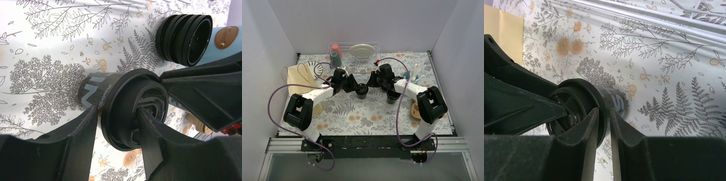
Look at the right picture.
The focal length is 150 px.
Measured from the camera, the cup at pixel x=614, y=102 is 19 centimeters away.
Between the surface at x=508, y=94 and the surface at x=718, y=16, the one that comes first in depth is the surface at x=508, y=94.
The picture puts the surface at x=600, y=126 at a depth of 15 centimeters.
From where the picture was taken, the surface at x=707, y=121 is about 18 centimeters away.
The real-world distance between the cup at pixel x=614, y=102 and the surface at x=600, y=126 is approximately 5 centimeters.
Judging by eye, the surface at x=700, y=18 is 18 centimeters from the camera.
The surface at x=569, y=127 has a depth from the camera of 17 centimeters.
